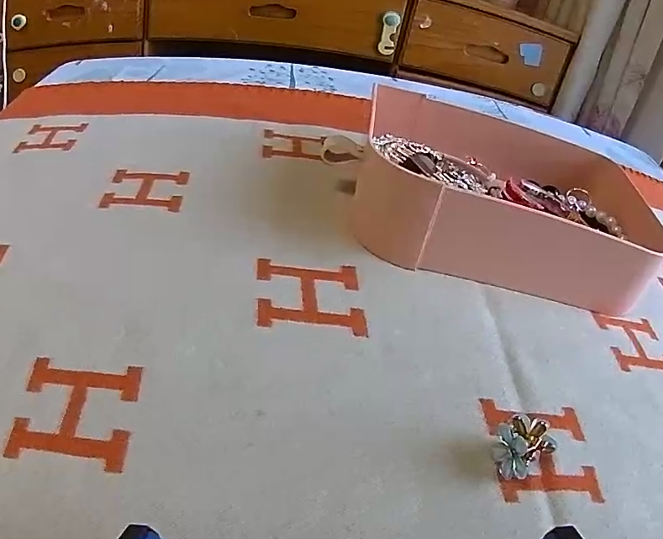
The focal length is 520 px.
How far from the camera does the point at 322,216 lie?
0.274m

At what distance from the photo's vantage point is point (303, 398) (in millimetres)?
179

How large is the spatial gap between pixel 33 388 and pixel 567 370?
0.222m

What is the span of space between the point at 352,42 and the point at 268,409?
92.0 centimetres

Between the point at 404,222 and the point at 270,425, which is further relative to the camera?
the point at 404,222

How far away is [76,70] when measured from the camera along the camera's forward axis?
1.461 ft

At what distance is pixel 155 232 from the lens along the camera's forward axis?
9.58 inches

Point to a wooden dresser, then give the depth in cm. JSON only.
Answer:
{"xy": [281, 18], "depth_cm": 91.4}

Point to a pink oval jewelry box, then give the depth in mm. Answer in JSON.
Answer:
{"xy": [517, 245], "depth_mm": 236}

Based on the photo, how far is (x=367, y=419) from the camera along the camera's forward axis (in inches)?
6.93

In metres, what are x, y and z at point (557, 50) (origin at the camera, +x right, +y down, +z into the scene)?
(0.442, -0.471, 0.921)

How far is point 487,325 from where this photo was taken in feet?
0.744

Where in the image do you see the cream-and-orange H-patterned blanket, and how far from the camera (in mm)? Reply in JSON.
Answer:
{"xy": [197, 346], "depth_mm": 191}

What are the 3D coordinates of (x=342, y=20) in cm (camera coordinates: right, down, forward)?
(1.7, -48.6, 91.7)

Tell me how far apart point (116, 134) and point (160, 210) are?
0.109 m

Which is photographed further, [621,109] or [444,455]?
[621,109]

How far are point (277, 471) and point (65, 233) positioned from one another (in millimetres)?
165

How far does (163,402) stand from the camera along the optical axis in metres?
0.169

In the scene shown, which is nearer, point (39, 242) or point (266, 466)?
point (266, 466)

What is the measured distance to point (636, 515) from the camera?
15.7cm
